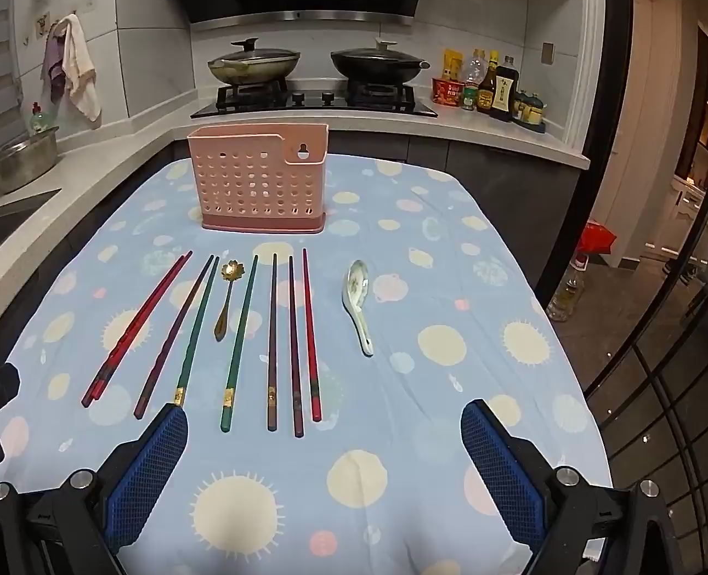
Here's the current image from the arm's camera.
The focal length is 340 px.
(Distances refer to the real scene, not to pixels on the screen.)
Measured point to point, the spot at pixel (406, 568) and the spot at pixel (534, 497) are 17.9 cm apart.
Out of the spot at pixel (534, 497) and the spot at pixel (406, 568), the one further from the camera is the spot at pixel (406, 568).
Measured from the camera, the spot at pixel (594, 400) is 112.6 cm away.
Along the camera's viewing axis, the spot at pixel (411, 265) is 43.3 cm out.
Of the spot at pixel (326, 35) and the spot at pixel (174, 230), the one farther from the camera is the spot at pixel (326, 35).
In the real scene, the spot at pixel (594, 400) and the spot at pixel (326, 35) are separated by 187.2 cm, point to point.
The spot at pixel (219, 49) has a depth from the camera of 110.2 cm.
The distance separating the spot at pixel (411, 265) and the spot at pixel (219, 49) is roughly 135.2 cm.
